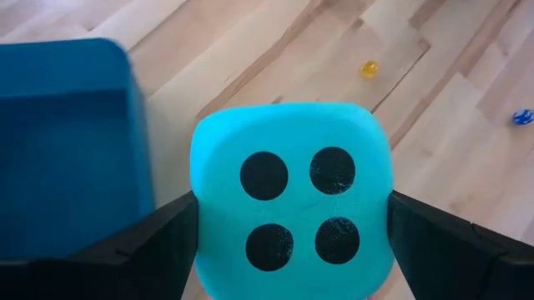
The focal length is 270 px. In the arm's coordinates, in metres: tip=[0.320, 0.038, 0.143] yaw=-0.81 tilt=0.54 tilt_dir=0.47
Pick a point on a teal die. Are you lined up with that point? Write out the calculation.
Teal die: at (292, 170)
Going straight down, the gripper lands at: (294, 199)
Offset right in the picture ≈ -0.004 m
Offset up in the picture ≈ 0.010 m
Picture right, in the arm's axes = (cos(yaw), sin(yaw)) = (cos(-0.81), sin(-0.81)) = (0.689, -0.724)
Picture up, in the arm's axes = (-sin(yaw), cos(yaw)) = (0.724, 0.689)
Move = offset right · picture right + offset up · picture up = -0.004 · (0.689, -0.724) + 0.010 · (0.724, 0.689) = (0.004, 0.010) m
Goal = tip + move = (0.320, 0.038) + (0.004, 0.010) = (0.324, 0.048) m
Length of the move = √(0.004² + 0.010²) = 0.011 m
Lined up (within 0.02 m)? 0.011 < 0.02, so yes
